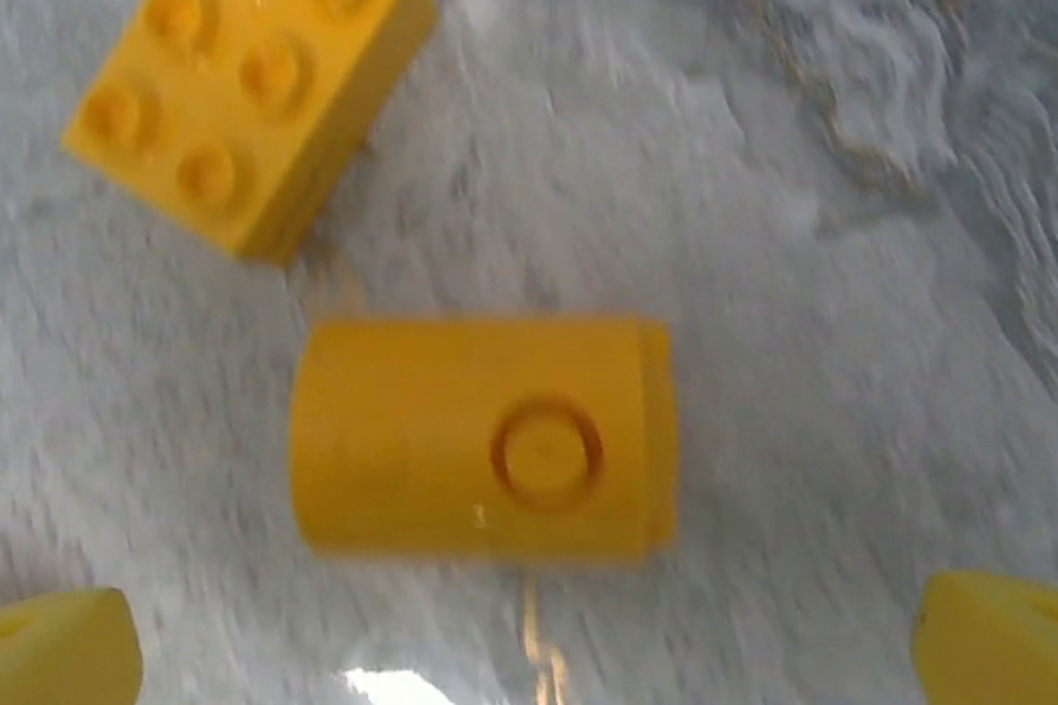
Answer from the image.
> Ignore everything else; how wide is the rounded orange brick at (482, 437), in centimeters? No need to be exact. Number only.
3
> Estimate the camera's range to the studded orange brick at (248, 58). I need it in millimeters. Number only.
112
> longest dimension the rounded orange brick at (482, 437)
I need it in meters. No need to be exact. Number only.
0.05
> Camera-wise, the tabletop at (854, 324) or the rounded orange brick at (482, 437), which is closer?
rounded orange brick
